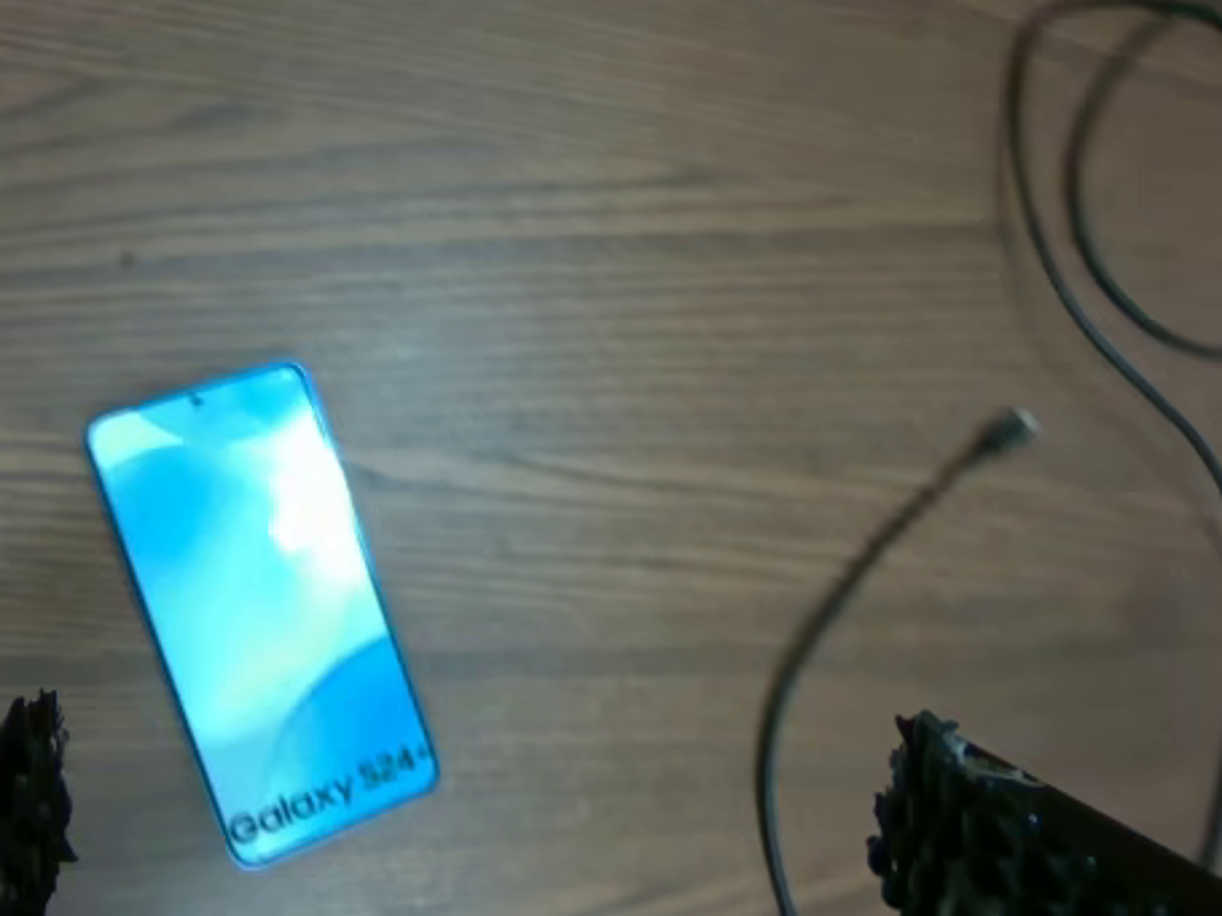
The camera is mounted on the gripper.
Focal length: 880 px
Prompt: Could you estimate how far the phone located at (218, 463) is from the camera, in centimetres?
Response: 29.0

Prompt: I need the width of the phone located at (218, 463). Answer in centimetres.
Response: 7.3

